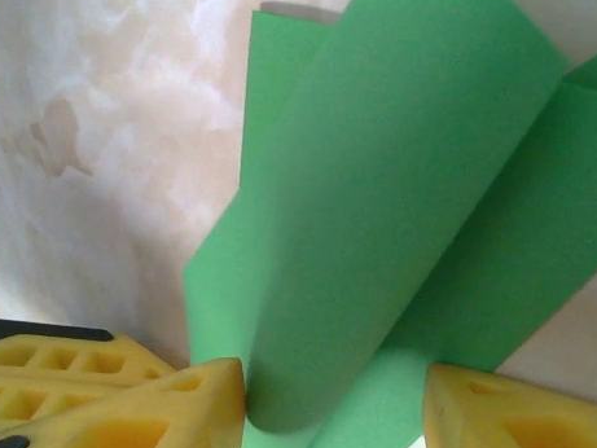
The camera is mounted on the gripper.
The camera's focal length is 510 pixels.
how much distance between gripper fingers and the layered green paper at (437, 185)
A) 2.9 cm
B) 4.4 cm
B) 4.4 cm
